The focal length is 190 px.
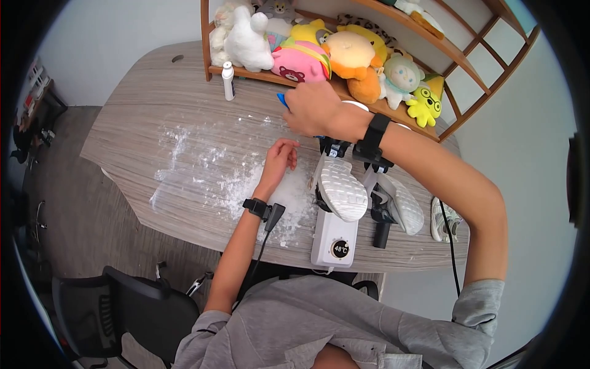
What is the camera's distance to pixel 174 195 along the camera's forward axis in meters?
0.437

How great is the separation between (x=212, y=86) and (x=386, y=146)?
0.622 meters

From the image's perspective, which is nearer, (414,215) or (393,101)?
(414,215)

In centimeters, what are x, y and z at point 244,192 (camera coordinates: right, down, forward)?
(-13.5, 3.1, 48.1)

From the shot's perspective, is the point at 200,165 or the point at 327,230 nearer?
the point at 327,230

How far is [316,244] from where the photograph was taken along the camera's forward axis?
46.7 centimetres

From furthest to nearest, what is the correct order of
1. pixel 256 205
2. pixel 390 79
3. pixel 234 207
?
1. pixel 390 79
2. pixel 234 207
3. pixel 256 205

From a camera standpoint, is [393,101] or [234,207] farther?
[393,101]

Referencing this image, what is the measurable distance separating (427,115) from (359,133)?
643 millimetres

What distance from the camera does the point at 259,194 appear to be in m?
0.421

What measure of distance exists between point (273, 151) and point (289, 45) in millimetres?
342

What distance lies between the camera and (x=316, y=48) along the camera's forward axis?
46.3cm

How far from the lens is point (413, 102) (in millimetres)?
626

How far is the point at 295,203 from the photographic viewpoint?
0.499 meters

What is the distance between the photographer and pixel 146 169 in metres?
0.436

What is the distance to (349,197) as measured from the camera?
26.3 cm

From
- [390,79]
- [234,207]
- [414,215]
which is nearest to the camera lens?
[414,215]

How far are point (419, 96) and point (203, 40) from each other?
2.709ft

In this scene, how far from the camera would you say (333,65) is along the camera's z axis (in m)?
0.502

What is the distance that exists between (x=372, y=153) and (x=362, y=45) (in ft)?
1.678

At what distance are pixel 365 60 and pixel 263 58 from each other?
1.063ft

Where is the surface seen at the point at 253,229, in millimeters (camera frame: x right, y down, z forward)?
(-95, 110, 410)

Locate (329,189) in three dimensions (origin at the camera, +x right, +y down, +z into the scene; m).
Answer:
(0.048, 0.012, 0.268)
